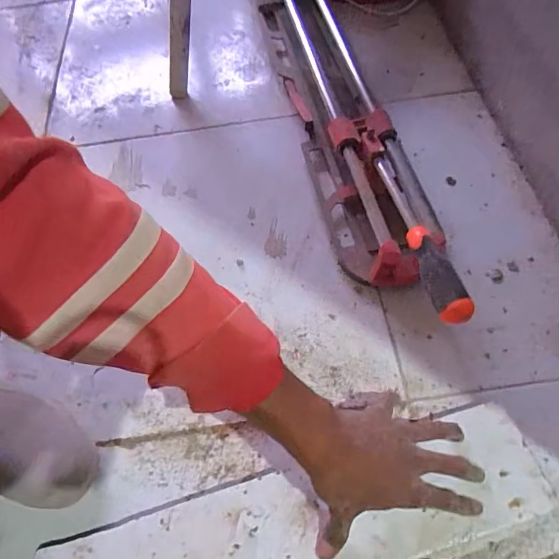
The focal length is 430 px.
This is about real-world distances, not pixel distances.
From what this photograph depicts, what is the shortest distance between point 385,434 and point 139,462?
0.274 meters

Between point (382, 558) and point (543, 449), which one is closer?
point (382, 558)

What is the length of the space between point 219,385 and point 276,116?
0.563 m

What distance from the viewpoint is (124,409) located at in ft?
1.635

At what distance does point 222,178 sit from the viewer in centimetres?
68.8

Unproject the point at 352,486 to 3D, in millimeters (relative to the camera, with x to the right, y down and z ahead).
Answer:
(58, 166, 342)

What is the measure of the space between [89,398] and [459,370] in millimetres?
439

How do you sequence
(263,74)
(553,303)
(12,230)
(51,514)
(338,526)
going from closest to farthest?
(12,230), (338,526), (51,514), (553,303), (263,74)

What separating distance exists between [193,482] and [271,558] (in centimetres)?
11.2

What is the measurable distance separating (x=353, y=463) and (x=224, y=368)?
0.137 metres

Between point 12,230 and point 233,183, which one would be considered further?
point 233,183

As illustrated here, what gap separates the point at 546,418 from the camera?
46.9 centimetres

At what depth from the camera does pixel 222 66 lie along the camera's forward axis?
2.770ft

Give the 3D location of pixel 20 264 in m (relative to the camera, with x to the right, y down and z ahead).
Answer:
(-0.138, -0.008, 0.225)

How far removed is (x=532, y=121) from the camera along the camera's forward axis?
0.654m

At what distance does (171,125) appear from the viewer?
0.764m

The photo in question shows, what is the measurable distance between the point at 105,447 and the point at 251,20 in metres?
0.874

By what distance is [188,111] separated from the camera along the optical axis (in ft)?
2.608

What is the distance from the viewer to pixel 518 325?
0.526m

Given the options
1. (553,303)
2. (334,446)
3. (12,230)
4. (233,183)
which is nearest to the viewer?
(12,230)

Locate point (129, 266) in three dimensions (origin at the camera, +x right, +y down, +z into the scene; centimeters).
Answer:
(-9.3, -0.7, 26.5)

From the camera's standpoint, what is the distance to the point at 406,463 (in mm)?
359

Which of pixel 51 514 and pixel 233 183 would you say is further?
pixel 233 183
